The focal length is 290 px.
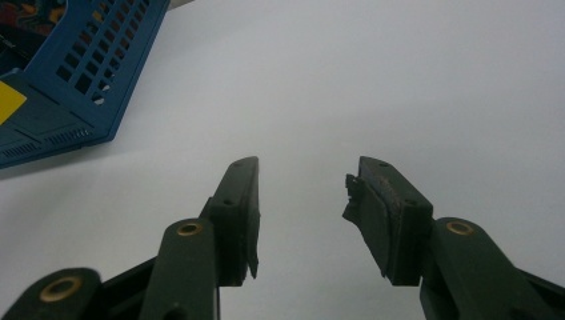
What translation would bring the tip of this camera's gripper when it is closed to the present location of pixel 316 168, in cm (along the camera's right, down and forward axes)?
(1.4, -0.1, 8.0)

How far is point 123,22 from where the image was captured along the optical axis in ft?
1.12

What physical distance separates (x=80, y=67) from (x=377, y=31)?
27.8cm

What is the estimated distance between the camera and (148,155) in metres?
0.27

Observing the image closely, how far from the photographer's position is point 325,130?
0.20 m

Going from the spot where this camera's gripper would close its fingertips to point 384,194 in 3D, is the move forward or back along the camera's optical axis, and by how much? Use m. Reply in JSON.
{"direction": "back", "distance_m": 0.032}

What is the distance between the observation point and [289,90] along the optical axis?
0.783 ft

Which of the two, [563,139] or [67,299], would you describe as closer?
[67,299]

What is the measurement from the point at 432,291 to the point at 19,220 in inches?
14.88

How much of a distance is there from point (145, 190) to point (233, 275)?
198 millimetres

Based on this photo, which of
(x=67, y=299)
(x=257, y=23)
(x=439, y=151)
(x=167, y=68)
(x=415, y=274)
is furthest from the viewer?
(x=167, y=68)

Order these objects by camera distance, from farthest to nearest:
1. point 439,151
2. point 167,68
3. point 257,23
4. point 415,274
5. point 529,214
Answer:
point 167,68 > point 257,23 > point 439,151 > point 529,214 > point 415,274

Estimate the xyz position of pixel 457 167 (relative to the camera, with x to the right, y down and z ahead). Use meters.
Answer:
(0.097, 0.004, 0.158)

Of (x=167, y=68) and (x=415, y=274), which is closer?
(x=415, y=274)

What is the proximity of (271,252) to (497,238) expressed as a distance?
0.12 m

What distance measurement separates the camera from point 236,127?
0.787ft

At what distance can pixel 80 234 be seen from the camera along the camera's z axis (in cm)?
24.7

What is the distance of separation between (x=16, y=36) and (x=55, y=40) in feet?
0.24

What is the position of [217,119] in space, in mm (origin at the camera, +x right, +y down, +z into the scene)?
(-56, -36, 254)

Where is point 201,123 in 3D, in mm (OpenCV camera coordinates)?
(-72, -33, 259)

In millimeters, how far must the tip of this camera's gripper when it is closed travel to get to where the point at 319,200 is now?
72

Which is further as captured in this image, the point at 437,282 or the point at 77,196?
the point at 77,196

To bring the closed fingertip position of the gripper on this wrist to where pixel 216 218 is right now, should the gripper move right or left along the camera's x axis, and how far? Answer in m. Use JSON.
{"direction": "left", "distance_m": 0.025}

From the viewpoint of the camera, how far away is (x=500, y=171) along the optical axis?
0.490ft

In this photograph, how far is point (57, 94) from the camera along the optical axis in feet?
0.84

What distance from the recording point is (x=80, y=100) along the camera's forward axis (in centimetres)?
27.5

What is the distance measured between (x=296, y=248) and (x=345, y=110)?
0.10 meters
